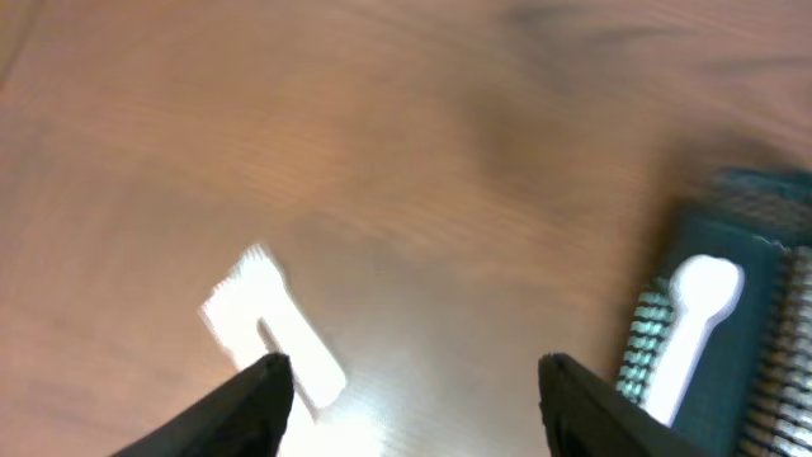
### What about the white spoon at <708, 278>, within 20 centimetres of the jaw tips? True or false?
False

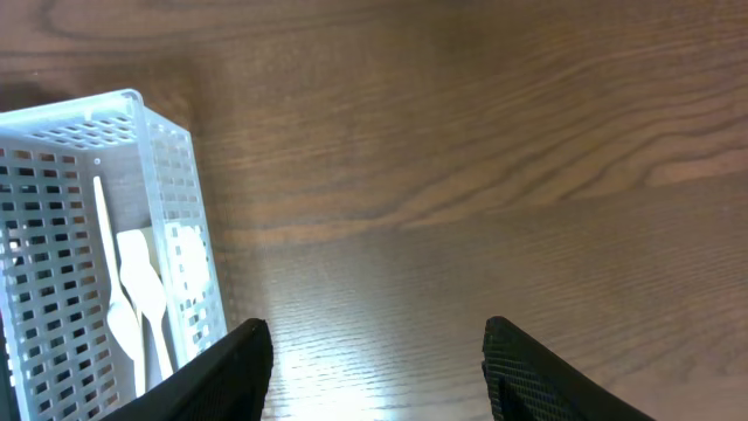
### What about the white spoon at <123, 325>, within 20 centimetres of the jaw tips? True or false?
False

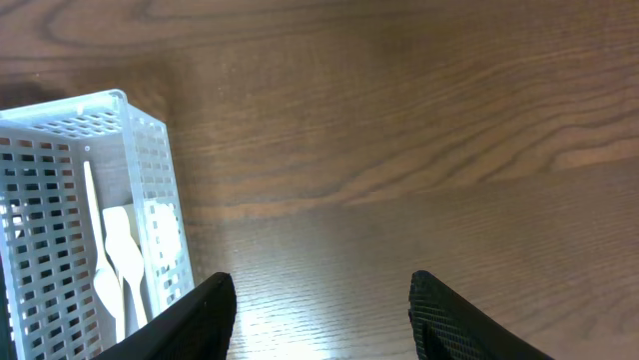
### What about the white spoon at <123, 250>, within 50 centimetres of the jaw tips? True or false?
True

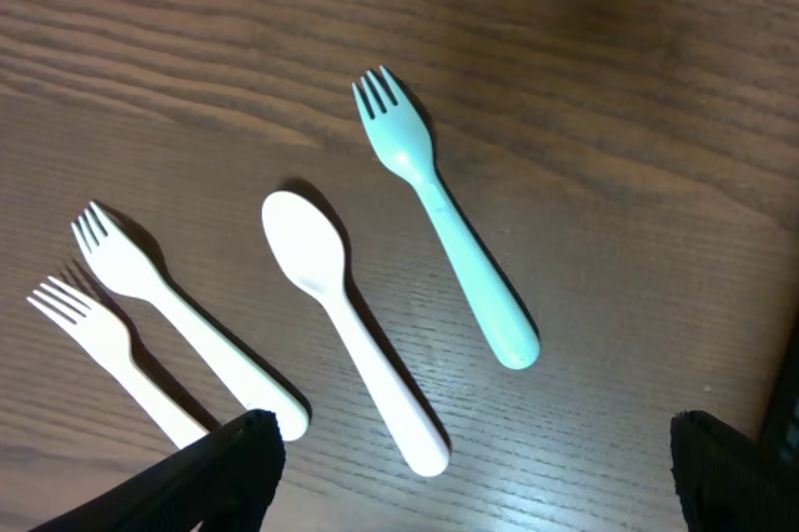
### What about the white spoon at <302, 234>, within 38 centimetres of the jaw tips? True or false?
True

